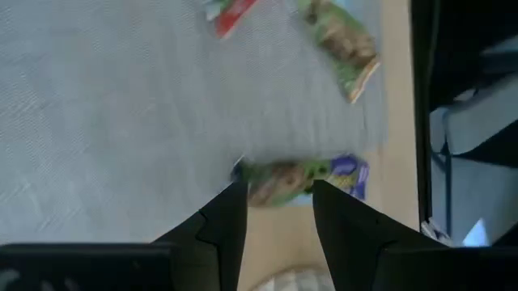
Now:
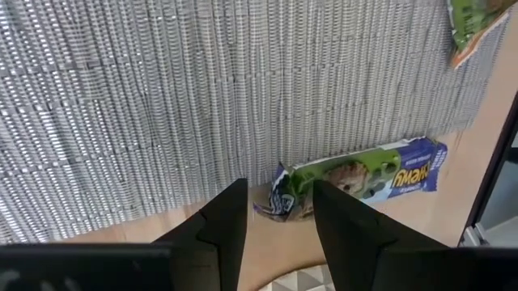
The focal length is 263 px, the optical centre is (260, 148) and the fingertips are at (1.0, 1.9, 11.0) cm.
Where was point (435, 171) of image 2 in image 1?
[362, 184]
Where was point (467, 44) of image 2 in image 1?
[354, 86]
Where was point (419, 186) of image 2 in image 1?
[348, 190]
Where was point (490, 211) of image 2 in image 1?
[438, 208]
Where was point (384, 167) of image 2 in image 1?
[317, 168]
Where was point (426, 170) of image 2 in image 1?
[353, 180]
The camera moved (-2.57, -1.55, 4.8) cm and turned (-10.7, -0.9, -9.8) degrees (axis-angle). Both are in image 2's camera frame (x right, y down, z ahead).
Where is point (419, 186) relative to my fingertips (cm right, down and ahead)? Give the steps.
In image 1: (348, 190)
Lens distortion: small
Corrected for the turn = (348, 190) rotated by (10.7, 0.9, 9.8) degrees = (347, 155)
Shift in x = 347 - 419 = -72 px
Pixels from centre = 347 - 260 = 87 px
Depth = (focal length * move right - pixels from centre * move ahead) / shift = (263 * (-2.57) - 87 * 4.8) / (-72) = (-675.91 - 417.6) / (-72) = -1093.51 / (-72) = 15.2 cm
Right of the camera = (x - centre x) * depth / focal length = (419 - 260) * 15.2 / 263 = 9.2 cm
Down from the camera = (y - centre y) * depth / focal length = (186 - 148) * 15.2 / 263 = 2.2 cm
From the fingertips = (right, down, depth) - fingertips = (9.2, 2.2, 15.2) - (1.0, 1.9, 11.0) = (8.2, 0.3, 4.2) cm
Between the fingers? no
